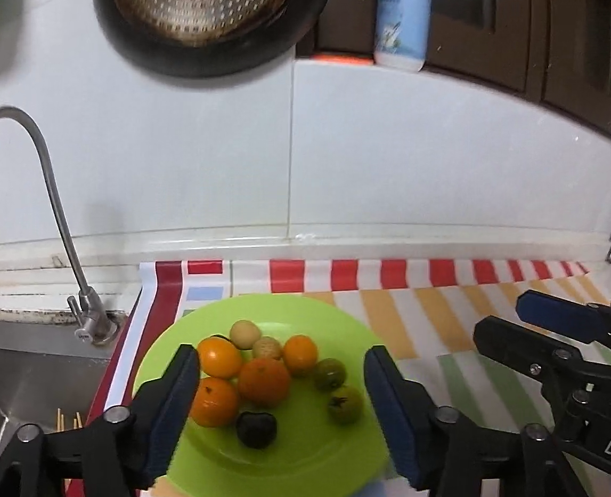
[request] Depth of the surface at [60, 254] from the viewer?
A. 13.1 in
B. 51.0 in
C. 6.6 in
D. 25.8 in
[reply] A.
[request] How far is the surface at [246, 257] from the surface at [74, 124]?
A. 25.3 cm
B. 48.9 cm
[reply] A.
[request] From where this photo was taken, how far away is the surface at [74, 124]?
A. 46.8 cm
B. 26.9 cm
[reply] B.
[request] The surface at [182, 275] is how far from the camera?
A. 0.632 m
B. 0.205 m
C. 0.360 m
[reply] C.
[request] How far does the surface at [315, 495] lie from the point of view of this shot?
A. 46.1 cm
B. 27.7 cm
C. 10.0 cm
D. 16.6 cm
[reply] D.
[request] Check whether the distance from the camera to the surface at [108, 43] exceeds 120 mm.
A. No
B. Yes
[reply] B.
